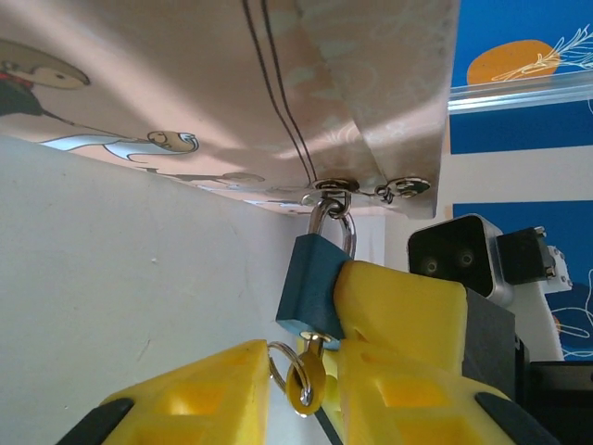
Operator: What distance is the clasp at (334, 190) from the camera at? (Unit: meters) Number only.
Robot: 0.12
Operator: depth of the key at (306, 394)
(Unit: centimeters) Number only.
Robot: 9
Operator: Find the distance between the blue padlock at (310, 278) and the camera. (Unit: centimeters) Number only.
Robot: 9
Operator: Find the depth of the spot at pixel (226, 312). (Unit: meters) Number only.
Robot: 0.16
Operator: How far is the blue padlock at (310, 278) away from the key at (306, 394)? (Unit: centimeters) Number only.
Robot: 3
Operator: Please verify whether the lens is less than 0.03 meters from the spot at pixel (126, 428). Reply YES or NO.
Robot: NO.
